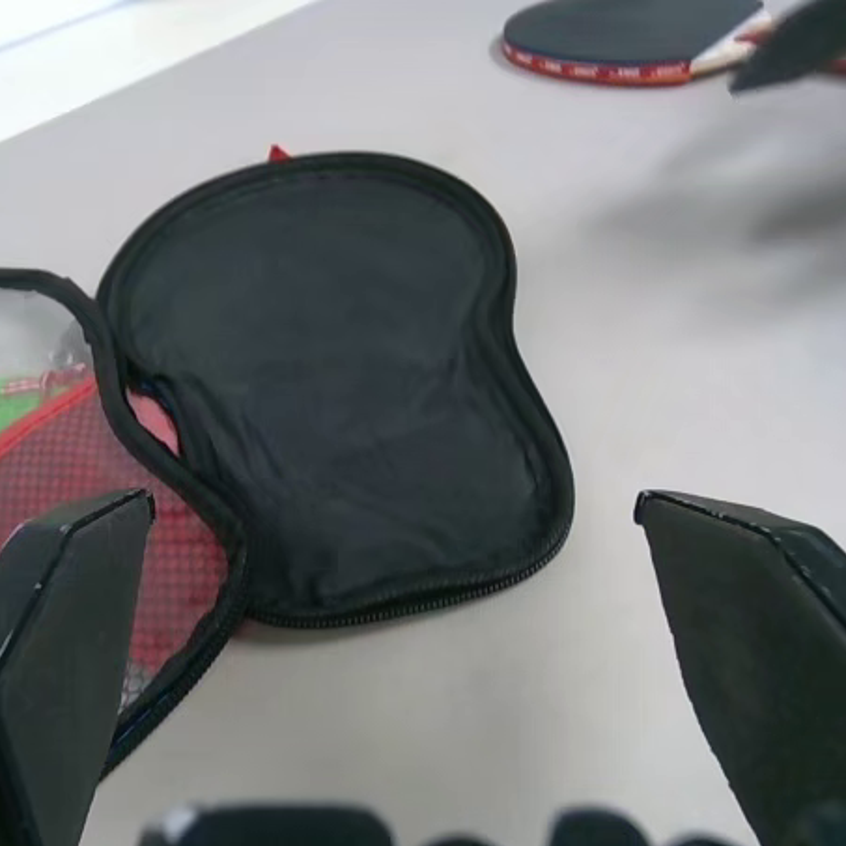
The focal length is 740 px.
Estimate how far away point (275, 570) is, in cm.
21.0
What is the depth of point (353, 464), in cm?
23.7
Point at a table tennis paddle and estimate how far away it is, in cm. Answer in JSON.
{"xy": [568, 55], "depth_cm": 43.1}
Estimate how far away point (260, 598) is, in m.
0.205
